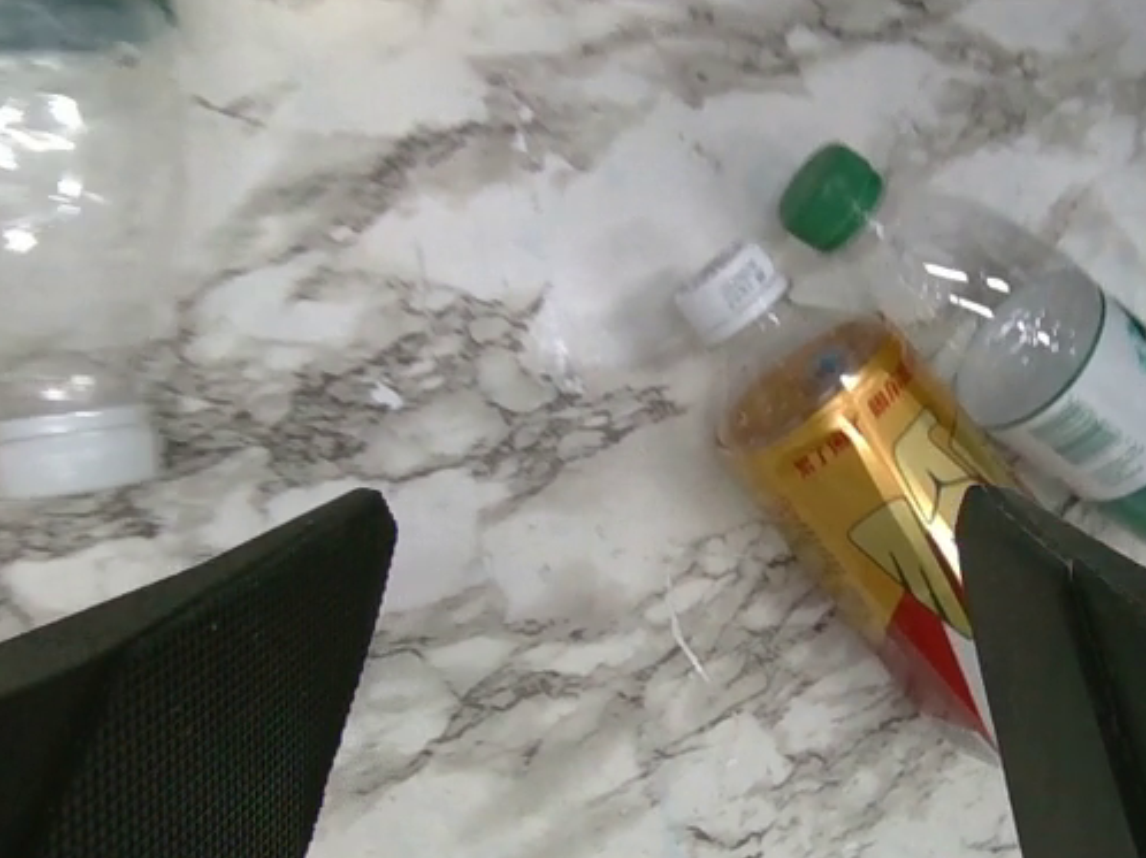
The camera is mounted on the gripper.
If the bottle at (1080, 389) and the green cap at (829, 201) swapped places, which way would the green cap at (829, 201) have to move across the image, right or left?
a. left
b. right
b
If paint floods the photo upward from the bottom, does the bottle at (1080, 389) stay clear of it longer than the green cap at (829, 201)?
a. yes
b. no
b
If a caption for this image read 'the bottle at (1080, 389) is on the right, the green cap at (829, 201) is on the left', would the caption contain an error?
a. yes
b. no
b
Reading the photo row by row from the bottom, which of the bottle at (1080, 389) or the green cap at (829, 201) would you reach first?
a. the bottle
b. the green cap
a
